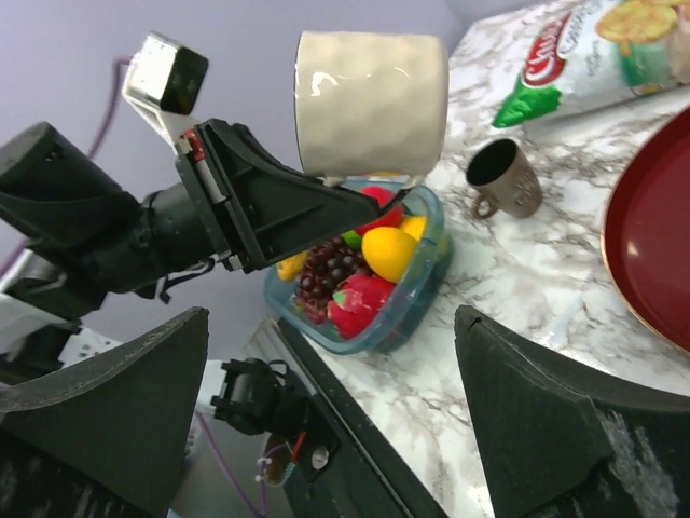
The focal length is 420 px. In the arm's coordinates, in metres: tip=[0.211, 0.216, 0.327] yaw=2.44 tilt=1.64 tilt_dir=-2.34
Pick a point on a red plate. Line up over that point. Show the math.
Red plate: pixel (645, 236)
Spot straight below the gripper: (639, 505)
Offset right in the picture ~ 0.106 m
Offset up in the picture ~ 0.203 m
Picture right, in the arm's axes = (cos(yaw), sin(yaw)) = (cos(2.44), sin(2.44)) = (-0.764, 0.645)
Picture up, in the arm's axes = (-sin(yaw), cos(yaw)) = (-0.645, -0.764)
Move = offset right * picture right + offset up * picture up = 0.106 * (-0.764, 0.645) + 0.203 * (-0.645, -0.764) = (-0.212, -0.087) m
Target = tip + move = (0.211, 0.216) + (-0.212, -0.087) = (-0.001, 0.129) m
Distance to move = sqrt((-0.212)**2 + (-0.087)**2) = 0.229 m
Lined up to begin with (within 0.02 m)? 0.229 >= 0.02, so no
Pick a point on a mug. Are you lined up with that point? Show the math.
Mug: pixel (370, 91)
Spot straight below the gripper: (639, 505)
Offset right in the picture ~ 0.030 m (as if seen from straight overhead; perspective puts the point's pixel left of the landing spot)
Offset up in the picture ~ 0.134 m
Picture right, in the arm's axes = (cos(yaw), sin(yaw)) = (cos(2.44), sin(2.44)) = (-0.764, 0.645)
Picture up, in the arm's axes = (-sin(yaw), cos(yaw)) = (-0.645, -0.764)
Move = offset right * picture right + offset up * picture up = 0.030 * (-0.764, 0.645) + 0.134 * (-0.645, -0.764) = (-0.109, -0.083) m
Target = tip + move = (0.211, 0.216) + (-0.109, -0.083) = (0.102, 0.133) m
Distance to move = sqrt((-0.109)**2 + (-0.083)**2) = 0.137 m
Lined up (within 0.02 m)? 0.137 >= 0.02, so no
